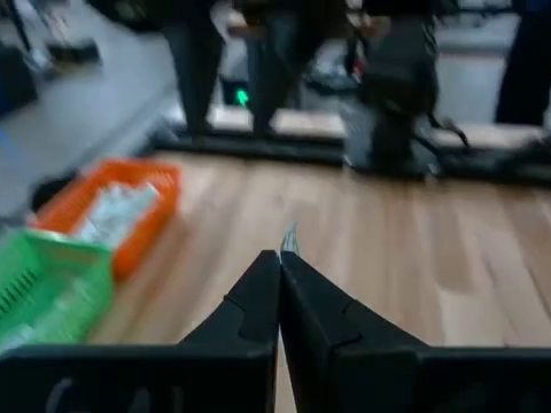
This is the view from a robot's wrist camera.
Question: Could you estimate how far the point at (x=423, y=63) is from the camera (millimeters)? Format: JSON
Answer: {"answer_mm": 433}

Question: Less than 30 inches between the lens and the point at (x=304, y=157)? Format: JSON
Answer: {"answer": true}

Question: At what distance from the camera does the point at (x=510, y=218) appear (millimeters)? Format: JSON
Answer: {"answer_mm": 451}

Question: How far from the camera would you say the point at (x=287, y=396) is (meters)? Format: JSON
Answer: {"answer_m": 0.284}

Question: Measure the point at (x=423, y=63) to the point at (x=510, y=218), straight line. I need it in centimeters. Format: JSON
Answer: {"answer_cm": 20.7}

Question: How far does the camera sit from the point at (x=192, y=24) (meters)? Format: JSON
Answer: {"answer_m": 0.180}

